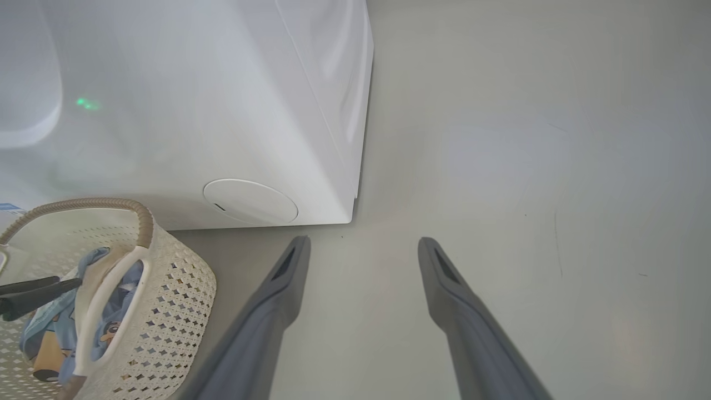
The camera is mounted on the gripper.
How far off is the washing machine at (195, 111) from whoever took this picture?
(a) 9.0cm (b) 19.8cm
b
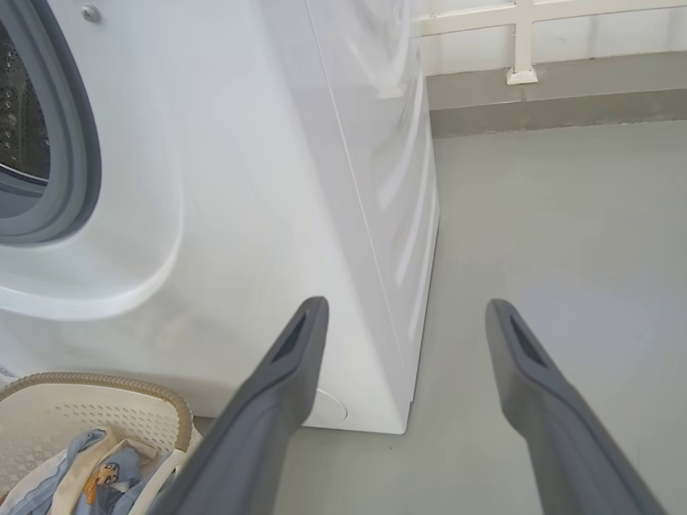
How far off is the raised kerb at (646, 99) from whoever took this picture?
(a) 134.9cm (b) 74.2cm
b
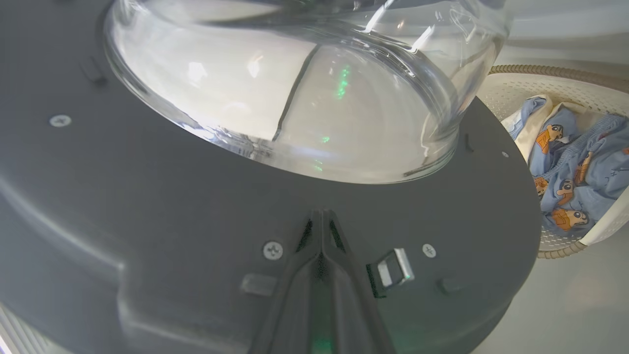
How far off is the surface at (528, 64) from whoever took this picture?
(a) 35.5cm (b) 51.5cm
a
